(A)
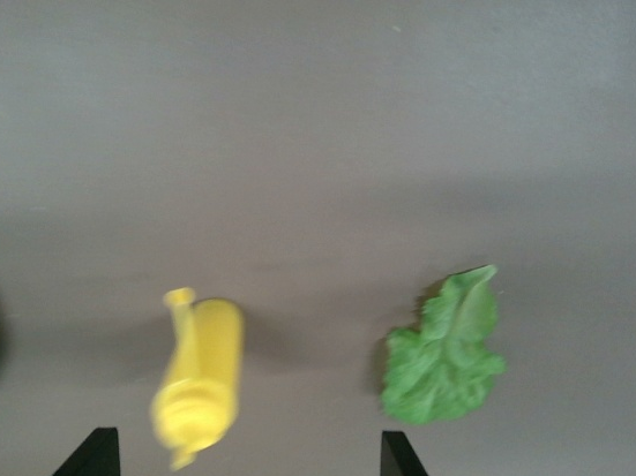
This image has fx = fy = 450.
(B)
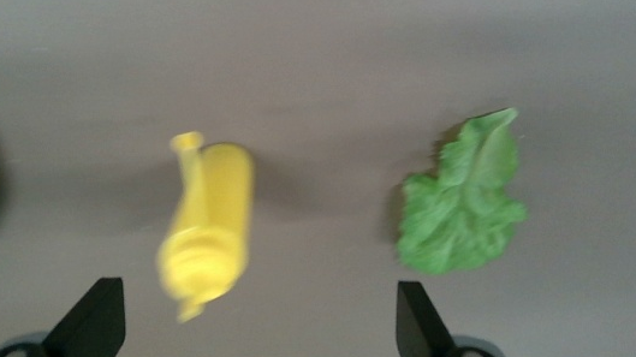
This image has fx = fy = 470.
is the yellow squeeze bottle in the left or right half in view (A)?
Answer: Left.
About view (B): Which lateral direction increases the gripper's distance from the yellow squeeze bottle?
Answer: Right.
